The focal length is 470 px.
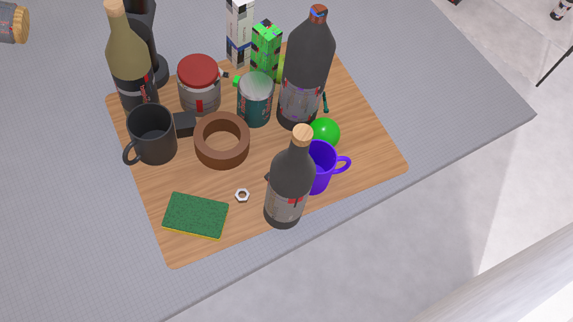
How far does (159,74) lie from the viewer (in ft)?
3.36

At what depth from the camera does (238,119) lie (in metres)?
0.97

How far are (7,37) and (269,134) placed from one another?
540 millimetres

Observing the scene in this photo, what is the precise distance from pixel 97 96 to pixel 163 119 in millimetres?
183

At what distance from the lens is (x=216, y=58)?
110.7cm

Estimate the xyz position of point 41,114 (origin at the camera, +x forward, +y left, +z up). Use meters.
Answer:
(0.988, 0.511, 0.098)

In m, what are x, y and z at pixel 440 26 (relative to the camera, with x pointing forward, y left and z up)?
(1.235, -0.402, 0.351)

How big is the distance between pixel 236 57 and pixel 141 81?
0.25 m

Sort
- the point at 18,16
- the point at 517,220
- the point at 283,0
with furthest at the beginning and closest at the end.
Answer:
the point at 517,220 → the point at 283,0 → the point at 18,16

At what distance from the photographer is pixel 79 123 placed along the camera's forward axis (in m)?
0.99

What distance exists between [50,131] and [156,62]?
0.26 meters

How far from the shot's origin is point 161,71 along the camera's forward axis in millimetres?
1027

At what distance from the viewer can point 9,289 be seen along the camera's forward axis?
0.82 metres

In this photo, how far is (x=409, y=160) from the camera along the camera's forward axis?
103.0 cm

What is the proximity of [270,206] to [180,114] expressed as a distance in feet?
0.95

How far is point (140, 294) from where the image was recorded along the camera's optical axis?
2.751 feet

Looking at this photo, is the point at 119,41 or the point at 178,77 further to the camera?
the point at 178,77

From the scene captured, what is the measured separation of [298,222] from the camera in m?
0.93

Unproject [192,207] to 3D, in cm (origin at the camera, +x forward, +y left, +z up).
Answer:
(89.8, 17.9, -8.9)

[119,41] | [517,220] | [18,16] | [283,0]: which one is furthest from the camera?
[517,220]

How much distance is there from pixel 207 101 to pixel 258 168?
0.17 metres

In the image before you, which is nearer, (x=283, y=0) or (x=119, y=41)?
(x=119, y=41)
